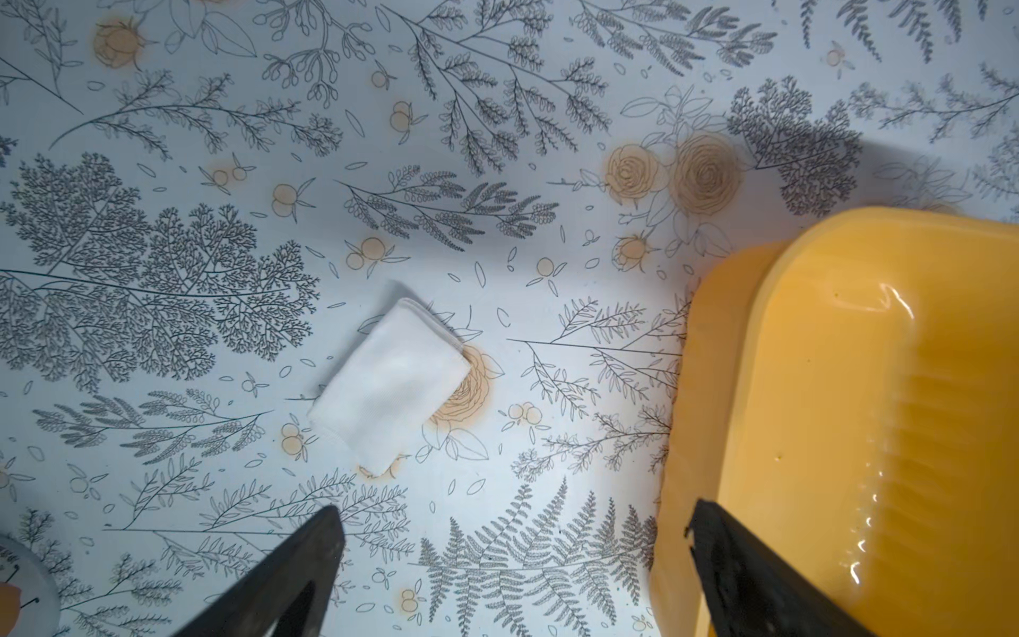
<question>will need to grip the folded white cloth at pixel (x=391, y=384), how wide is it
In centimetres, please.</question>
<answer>I'd estimate 5.0 centimetres.</answer>
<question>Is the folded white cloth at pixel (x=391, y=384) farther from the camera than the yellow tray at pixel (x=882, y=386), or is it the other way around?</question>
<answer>The yellow tray sits farther back.</answer>
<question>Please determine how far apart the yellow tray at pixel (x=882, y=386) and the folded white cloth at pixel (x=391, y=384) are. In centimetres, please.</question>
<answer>Close to 28.2 centimetres.</answer>
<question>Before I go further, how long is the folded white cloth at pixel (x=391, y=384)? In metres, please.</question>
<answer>I'd put the folded white cloth at pixel (x=391, y=384) at 0.076 metres.</answer>
